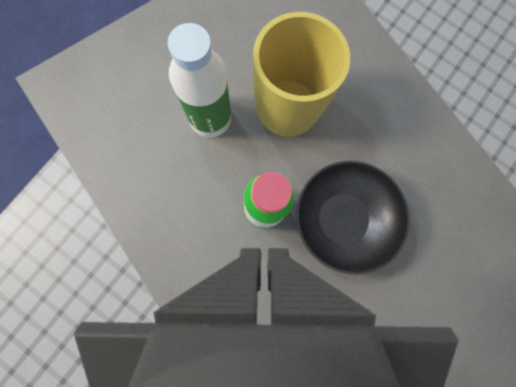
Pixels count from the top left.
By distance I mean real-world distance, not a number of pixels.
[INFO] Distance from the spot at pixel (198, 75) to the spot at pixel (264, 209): 5 inches
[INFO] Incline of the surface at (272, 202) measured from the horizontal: 0°
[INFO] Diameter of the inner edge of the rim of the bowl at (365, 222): 4 inches
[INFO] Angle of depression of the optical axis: 80°
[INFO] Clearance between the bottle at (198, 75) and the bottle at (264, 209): 3 inches
